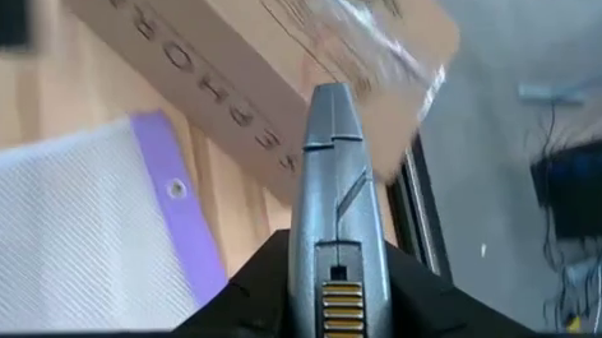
Q1. Between the cardboard box at (x=267, y=45) and the surface at (x=556, y=244), which is further from where the shot was taken?
A1. surface at (x=556, y=244)

Q2. How far into the scene is the surface at (x=404, y=28), counting from the camera? Give it in inches. Leave out the unit.
A2. 12.2

Q3. how about the surface at (x=184, y=185), is it farther than 5.9 inches from the camera
Write 1 for yes and 0 for no.
A3. 1

Q4. Ranking the surface at (x=583, y=316) and the surface at (x=600, y=47) by distance from the camera, which comes out farther?
A4. surface at (x=600, y=47)

Q5. What's nearer the camera in this picture, the surface at (x=190, y=5) or the surface at (x=492, y=147)?
A5. surface at (x=190, y=5)

Q6. How far does the surface at (x=600, y=47) sit from the cardboard box at (x=267, y=45)? Give it in inches. Leave out the unit.
A6. 141.6

Q7. what is distance between the surface at (x=583, y=316) and the surface at (x=556, y=244)
Give it in inches. Leave out the unit.
A7. 14.3

